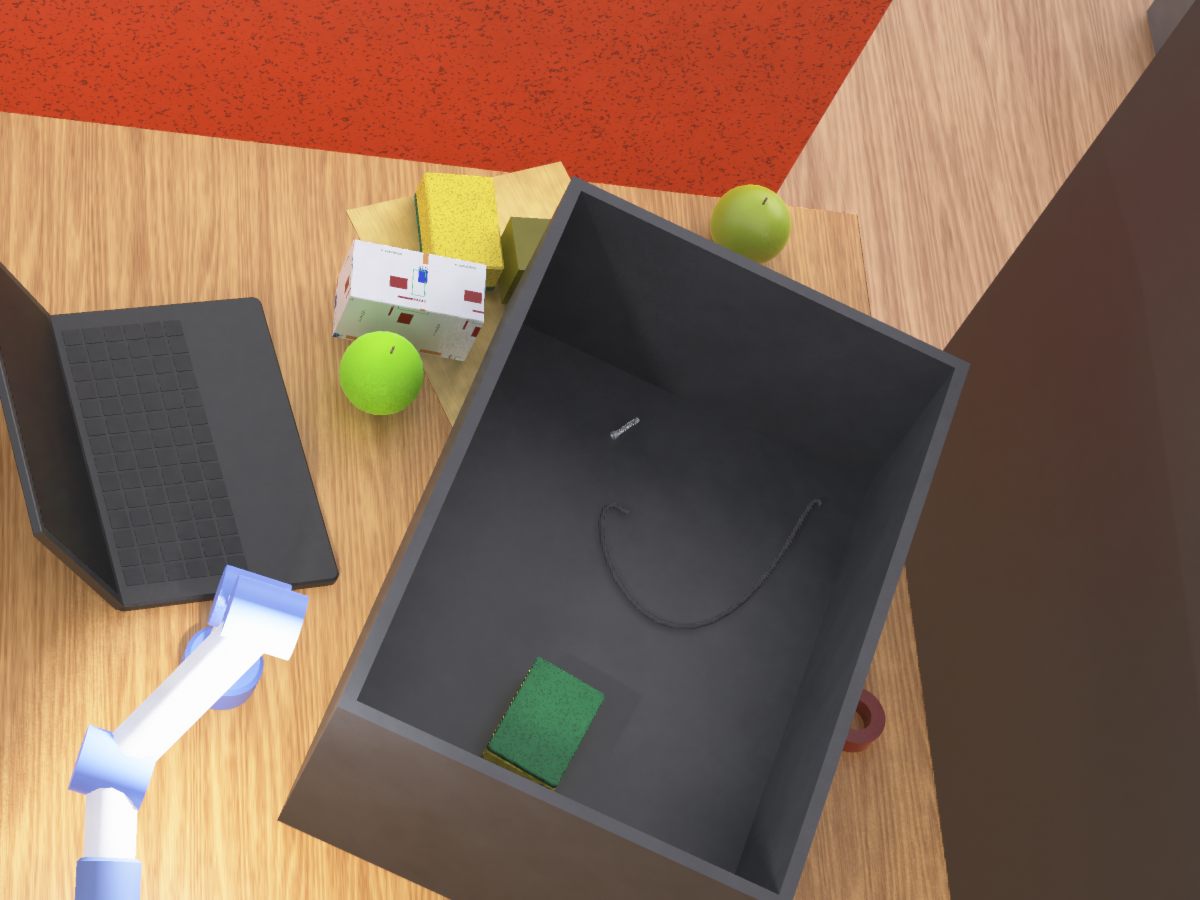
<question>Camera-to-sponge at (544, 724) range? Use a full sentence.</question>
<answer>From the lens, the sponge at (544, 724) is about 9.6 ft away.</answer>
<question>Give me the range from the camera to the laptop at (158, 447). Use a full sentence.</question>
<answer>The depth of the laptop at (158, 447) is 9.8 ft.</answer>
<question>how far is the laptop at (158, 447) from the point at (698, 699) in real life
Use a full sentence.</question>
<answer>The real-world distance between the point at (698, 699) and the laptop at (158, 447) is approximately 1.8 ft.</answer>
